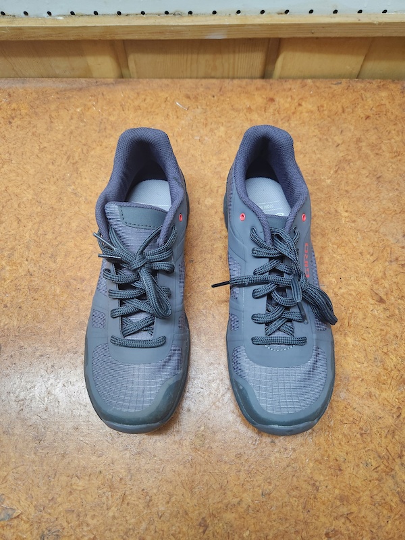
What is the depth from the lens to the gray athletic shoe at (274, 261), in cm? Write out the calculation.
Edge pixels: (276, 127), (284, 435)
Real size across the line of sight ~ 29.6 cm
Size in the image = sqrt((284 - 276)**2 + (435 - 127)**2) = 308 px
Focal length ~ 360 px
Distance = focal length * real size / size in the image = 360 * 29.6 / 308 = 34.6 cm
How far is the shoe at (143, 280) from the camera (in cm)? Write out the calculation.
Edge pixels: (151, 128), (130, 433)
Real size across the line of sight ~ 29.5 cm
Size in the image = sqrt((151 - 130)**2 + (433 - 128)**2) = 306 px
Distance = focal length * real size / size in the image = 360 * 29.5 / 306 = 34.7 cm
